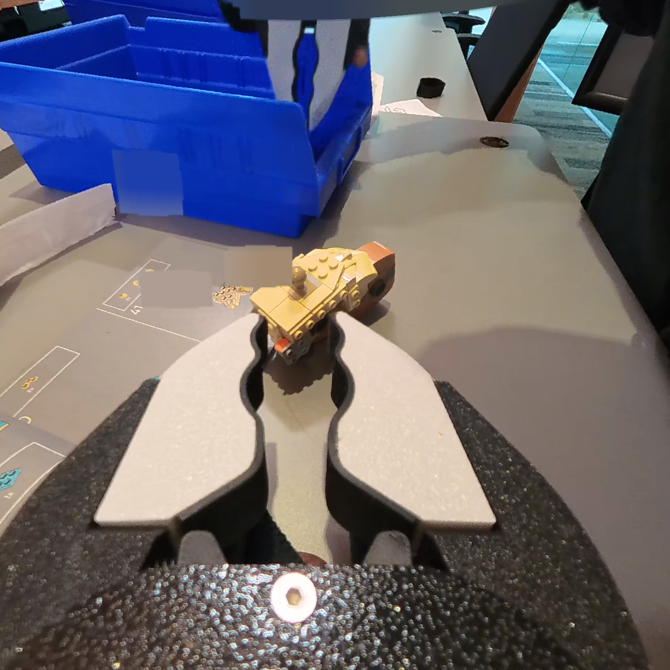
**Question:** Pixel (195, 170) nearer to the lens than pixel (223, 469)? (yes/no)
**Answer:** no

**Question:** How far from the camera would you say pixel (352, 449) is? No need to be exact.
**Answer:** 8 centimetres

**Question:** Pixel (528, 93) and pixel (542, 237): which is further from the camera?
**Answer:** pixel (528, 93)

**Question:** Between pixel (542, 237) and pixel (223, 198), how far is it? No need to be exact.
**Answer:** 28 centimetres

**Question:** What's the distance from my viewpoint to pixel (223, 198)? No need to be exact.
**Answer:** 30 centimetres

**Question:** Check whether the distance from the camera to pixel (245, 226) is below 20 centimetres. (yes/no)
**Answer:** no

